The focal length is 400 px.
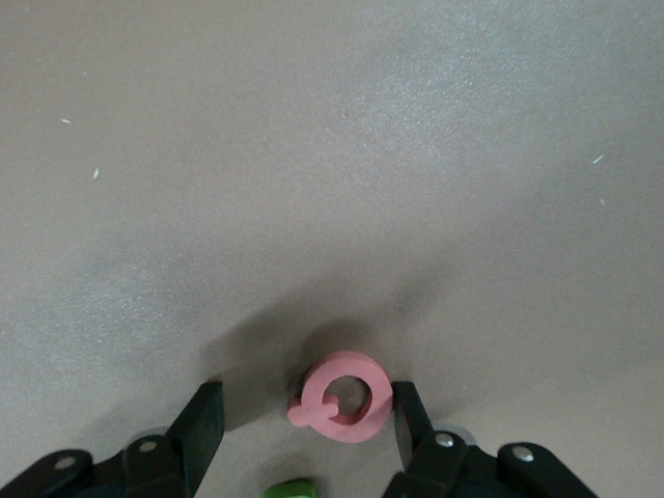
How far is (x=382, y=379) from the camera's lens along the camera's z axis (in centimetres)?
14.6

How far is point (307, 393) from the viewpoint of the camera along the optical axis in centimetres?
14.7

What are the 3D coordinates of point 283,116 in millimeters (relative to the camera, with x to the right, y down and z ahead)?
(-18, -47, 140)

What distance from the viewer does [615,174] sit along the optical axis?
141 millimetres

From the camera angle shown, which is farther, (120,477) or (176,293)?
(176,293)

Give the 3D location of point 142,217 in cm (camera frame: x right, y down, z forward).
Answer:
(-6.9, -1.2, 14.4)

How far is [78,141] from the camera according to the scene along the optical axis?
0.142 m

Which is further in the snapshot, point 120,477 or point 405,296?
point 405,296

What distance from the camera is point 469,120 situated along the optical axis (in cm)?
13.9

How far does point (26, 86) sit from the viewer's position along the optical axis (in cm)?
14.0

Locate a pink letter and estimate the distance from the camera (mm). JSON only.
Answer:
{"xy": [342, 397], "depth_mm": 151}

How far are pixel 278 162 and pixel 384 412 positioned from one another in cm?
9.9

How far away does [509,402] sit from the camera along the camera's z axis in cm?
15.1

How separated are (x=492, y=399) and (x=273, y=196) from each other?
0.112 metres

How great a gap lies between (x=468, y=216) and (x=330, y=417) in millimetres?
89

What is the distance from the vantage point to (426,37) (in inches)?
5.38

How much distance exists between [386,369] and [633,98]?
13.0 centimetres
